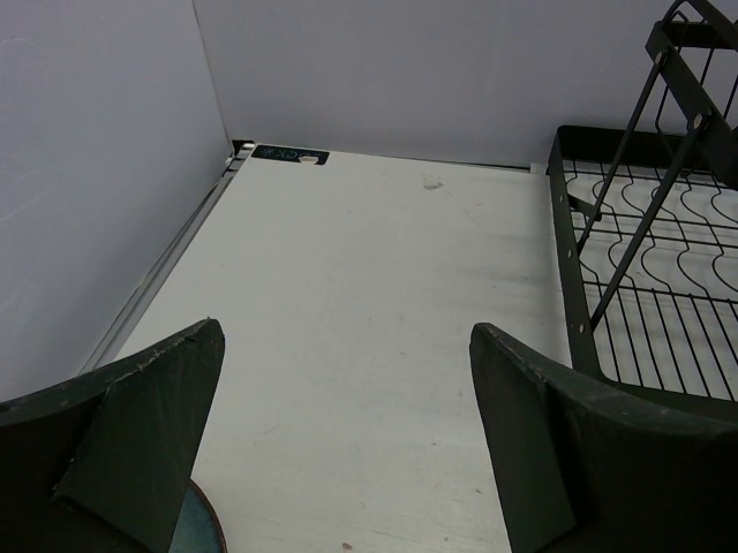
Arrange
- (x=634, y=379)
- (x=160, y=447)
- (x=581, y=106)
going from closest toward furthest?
1. (x=160, y=447)
2. (x=634, y=379)
3. (x=581, y=106)

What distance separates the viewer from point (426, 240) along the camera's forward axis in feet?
1.74

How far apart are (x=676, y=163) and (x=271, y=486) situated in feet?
1.17

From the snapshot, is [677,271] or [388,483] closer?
[388,483]

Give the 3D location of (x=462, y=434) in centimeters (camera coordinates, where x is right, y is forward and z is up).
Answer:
(8.5, 37.4, -12.8)

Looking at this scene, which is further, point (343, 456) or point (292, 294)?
point (292, 294)

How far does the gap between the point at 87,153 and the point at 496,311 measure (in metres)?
0.43

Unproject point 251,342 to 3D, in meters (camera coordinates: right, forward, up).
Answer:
(-0.105, 0.438, -0.060)

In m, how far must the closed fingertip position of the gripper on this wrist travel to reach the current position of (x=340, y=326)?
0.30

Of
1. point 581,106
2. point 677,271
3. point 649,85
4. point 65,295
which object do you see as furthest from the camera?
point 581,106

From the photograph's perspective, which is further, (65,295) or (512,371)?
(65,295)

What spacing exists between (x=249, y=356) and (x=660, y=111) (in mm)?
573

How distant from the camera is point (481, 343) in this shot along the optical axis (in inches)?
5.38

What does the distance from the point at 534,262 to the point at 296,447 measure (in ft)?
1.06

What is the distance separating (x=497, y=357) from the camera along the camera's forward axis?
0.12 m

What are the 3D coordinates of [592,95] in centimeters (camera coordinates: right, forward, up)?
(29.5, 56.9, 23.6)

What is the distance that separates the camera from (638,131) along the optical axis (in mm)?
584

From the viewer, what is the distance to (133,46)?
18.42 inches

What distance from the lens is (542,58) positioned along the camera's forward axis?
547 mm

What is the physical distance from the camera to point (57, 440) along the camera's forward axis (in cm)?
7.1

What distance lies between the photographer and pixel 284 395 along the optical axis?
1.313 feet

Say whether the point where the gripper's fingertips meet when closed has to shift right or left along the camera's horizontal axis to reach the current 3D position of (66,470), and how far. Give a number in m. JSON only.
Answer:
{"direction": "left", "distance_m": 0.043}

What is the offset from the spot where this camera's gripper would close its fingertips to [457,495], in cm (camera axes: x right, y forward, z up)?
(7.9, 19.3, -14.7)

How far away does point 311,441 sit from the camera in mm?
372

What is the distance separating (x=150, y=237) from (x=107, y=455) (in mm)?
512

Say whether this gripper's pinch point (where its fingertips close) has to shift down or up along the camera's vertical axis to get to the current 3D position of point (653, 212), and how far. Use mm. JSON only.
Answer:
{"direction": "up", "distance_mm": 61}

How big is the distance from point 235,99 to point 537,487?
670 millimetres
